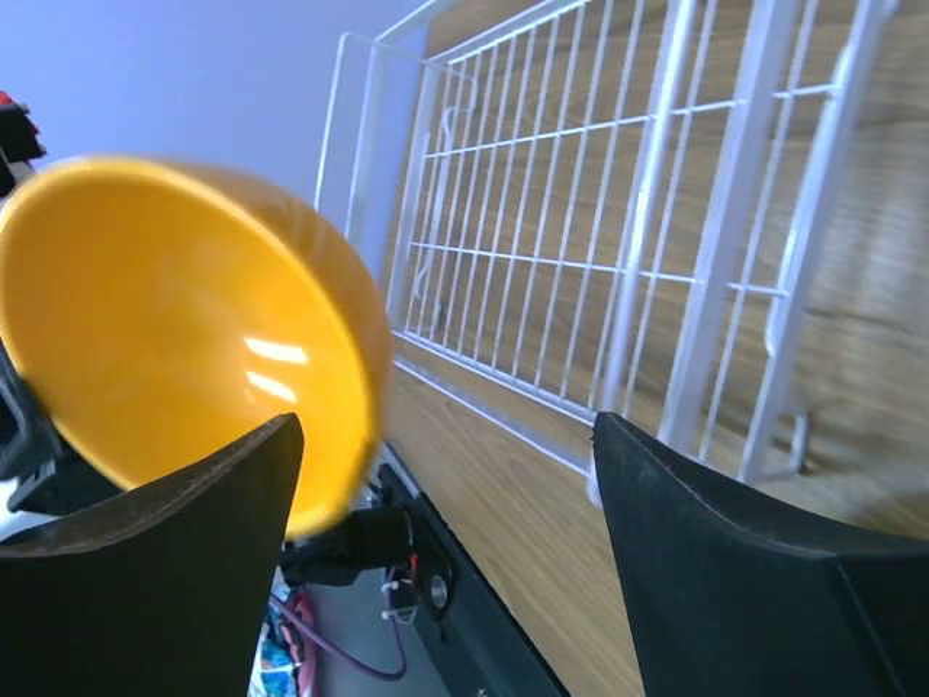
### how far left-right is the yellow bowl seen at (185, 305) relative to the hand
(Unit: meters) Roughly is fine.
left: 0.08

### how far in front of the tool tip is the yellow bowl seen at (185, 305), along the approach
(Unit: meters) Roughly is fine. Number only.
0.04

